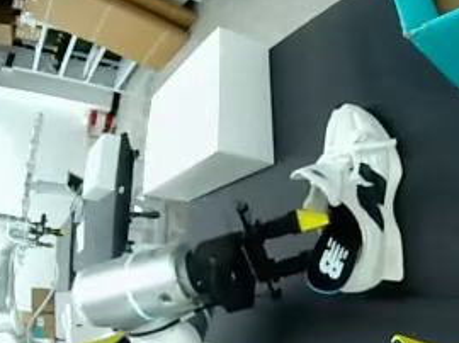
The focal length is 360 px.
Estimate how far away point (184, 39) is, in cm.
335.7
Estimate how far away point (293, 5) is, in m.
2.026
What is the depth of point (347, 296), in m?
0.555
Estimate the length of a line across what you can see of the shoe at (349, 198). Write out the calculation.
True size ≈ 13.5 cm
Edges: (304, 205), (395, 191)
Apparent size = √((395 - 304)² + (205 - 191)²) = 92 px
